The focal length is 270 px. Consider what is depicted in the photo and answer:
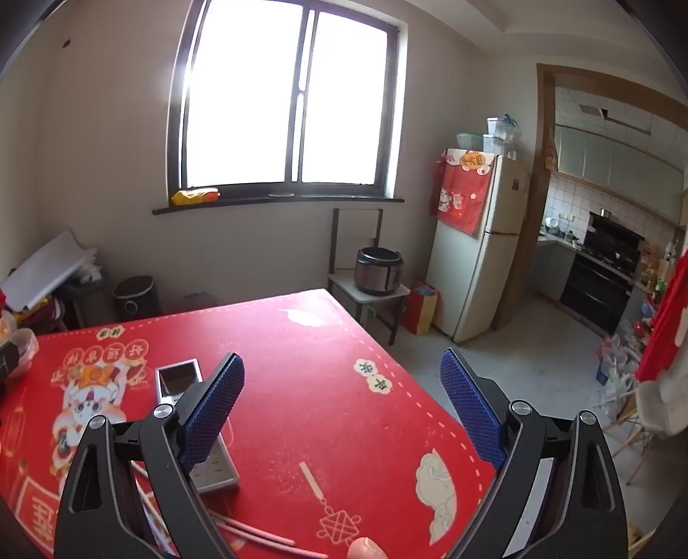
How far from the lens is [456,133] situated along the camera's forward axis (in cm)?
169.9

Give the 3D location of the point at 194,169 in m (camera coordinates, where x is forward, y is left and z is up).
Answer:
(1.190, 0.789, 0.634)

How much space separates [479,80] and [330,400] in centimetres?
256.9

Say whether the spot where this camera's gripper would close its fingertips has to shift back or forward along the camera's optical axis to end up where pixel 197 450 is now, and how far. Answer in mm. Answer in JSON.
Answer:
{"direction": "back", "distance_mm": 64}

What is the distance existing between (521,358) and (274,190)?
2.14 meters

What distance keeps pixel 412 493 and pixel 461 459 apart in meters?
0.11

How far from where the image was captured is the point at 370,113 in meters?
1.54

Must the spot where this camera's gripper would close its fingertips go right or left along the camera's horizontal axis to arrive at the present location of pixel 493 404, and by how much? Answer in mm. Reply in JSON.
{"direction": "right", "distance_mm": 52}

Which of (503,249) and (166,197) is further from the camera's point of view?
(503,249)

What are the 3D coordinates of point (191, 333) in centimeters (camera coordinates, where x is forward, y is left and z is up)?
(60.2, 38.0, -12.4)

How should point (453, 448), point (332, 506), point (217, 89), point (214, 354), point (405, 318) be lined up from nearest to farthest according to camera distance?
1. point (332, 506)
2. point (453, 448)
3. point (214, 354)
4. point (217, 89)
5. point (405, 318)

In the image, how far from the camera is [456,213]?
5.361 feet

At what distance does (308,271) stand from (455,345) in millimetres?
1195

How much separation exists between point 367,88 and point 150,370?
1912 mm

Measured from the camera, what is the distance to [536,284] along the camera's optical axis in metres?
2.69

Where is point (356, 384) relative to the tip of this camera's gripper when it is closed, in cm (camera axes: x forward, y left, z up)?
(38.9, -3.3, -16.5)

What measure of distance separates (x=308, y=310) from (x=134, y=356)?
50.0 cm

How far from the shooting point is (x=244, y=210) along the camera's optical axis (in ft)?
4.29

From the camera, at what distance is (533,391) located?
1349 mm

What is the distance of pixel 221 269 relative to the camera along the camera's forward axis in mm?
1372

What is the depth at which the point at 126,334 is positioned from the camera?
1.790ft

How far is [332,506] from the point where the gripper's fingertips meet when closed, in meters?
0.32

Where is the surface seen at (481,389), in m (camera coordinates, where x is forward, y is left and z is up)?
(0.081, -0.051, -0.038)

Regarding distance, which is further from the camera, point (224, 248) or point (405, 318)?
point (405, 318)

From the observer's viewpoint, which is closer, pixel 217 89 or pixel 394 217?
pixel 217 89

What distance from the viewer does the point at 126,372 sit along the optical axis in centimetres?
43.8

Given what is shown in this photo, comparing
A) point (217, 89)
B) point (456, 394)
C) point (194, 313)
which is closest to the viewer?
point (456, 394)
